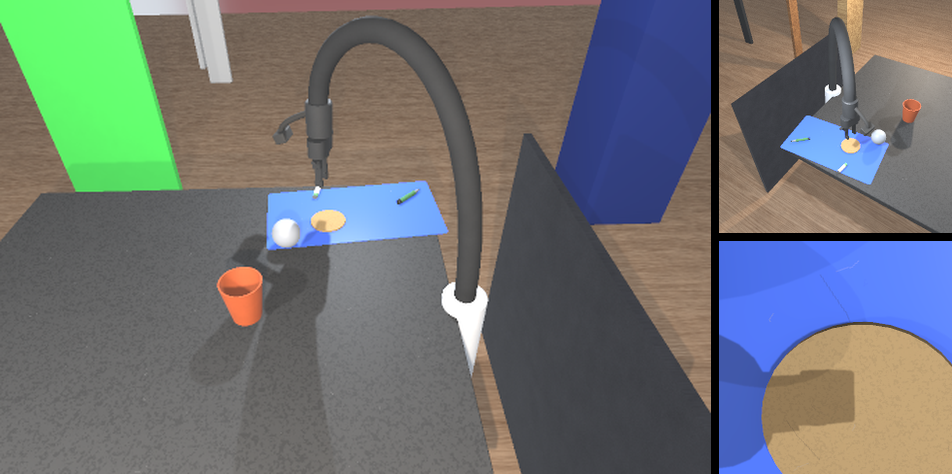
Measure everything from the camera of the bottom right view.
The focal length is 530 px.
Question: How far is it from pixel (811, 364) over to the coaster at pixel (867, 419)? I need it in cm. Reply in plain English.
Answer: They're about 3.2 centimetres apart.

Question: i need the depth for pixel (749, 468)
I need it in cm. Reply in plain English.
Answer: Estimated at 23.9 centimetres.

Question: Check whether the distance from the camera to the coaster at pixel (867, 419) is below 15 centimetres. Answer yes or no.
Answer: No

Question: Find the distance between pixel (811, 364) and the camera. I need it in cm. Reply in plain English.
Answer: Approximately 21.3 centimetres.

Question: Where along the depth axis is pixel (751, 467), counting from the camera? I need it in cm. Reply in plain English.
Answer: 23.9 centimetres or so.

